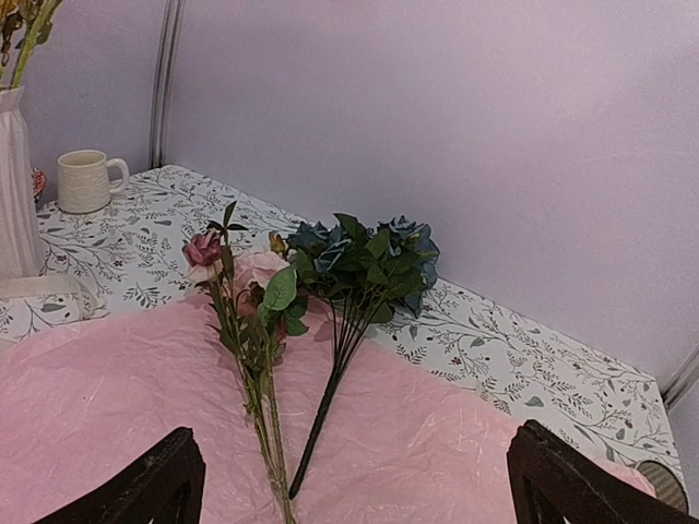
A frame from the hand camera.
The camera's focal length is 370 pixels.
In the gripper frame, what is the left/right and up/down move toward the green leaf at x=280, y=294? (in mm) left 76 mm, down 112 mm
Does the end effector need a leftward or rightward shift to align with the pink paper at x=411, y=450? right
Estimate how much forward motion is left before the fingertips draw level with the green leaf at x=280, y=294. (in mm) about 276 mm
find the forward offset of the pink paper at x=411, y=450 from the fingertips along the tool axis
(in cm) about 14.2 cm
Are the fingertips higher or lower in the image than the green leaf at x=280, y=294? lower
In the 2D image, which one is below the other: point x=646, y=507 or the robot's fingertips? point x=646, y=507
